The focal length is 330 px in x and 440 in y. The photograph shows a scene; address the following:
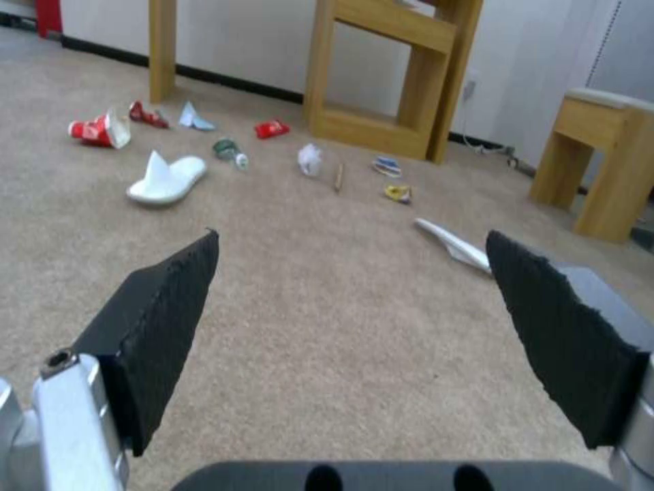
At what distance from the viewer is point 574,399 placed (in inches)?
3.34

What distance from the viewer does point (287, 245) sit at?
728mm

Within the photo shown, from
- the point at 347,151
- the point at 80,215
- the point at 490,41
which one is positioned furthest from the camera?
the point at 490,41

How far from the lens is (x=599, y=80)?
1.710m

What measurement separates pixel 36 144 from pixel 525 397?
3.800 feet

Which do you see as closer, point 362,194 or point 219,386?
point 219,386

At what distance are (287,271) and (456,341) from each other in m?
0.341

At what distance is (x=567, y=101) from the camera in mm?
1459

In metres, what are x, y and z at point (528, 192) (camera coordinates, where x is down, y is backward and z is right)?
(-0.196, -1.672, 1.050)

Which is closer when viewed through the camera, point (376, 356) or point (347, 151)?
point (376, 356)

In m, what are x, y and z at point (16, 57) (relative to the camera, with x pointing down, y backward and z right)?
(-0.580, -1.349, -1.295)

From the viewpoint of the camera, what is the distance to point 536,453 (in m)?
0.460

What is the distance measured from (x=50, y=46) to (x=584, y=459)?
2379 millimetres

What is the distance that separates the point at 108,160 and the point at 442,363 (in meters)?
0.874

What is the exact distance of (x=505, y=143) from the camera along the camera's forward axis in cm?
246.5

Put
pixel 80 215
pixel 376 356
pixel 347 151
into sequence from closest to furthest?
pixel 376 356
pixel 80 215
pixel 347 151

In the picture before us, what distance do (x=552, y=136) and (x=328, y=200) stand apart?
123.2cm

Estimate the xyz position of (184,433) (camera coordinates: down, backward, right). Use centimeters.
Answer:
(16.4, -36.8, -16.2)

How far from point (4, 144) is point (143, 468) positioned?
813 mm

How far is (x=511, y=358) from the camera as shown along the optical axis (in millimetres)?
608

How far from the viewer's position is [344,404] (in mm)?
447

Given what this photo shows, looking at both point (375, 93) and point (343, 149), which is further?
point (375, 93)

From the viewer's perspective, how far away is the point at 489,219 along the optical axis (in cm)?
120.3
